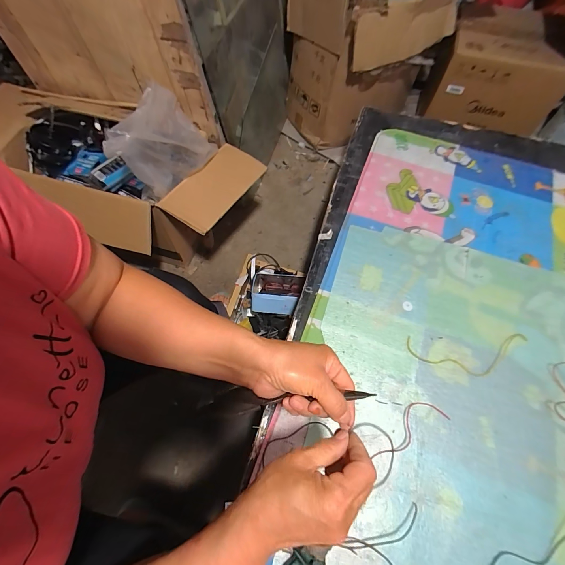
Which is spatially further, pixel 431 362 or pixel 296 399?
pixel 431 362

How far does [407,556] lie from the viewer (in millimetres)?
399

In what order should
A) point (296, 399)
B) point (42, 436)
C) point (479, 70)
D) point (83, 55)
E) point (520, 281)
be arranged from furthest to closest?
point (479, 70), point (83, 55), point (520, 281), point (296, 399), point (42, 436)

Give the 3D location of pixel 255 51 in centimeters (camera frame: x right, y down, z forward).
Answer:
(-9.0, -75.8, 96.7)

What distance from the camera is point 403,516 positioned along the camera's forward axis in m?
0.418

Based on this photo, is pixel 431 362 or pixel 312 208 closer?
pixel 431 362

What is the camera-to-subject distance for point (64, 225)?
25.8cm

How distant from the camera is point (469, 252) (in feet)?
2.035

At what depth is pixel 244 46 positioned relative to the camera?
91.6cm

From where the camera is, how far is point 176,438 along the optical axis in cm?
72.1

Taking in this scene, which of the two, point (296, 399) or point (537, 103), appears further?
point (537, 103)

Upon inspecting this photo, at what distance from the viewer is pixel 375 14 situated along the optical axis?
2.402 feet

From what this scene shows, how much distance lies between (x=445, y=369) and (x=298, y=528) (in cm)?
39.2

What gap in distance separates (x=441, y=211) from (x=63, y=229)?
0.694 meters

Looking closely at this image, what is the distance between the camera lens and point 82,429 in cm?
27.2

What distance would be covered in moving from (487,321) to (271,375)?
0.476 metres

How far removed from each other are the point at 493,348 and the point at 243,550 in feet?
1.679

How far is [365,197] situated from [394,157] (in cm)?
14.9

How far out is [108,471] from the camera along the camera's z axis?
0.667m

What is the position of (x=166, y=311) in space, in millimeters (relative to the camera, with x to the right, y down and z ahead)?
(-123, 31, 316)

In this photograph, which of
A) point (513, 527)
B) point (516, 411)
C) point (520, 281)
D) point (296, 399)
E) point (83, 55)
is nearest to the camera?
point (296, 399)

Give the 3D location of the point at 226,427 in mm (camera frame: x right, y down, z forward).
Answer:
(-138, 360, 732)

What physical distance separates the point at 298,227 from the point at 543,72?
2.637ft
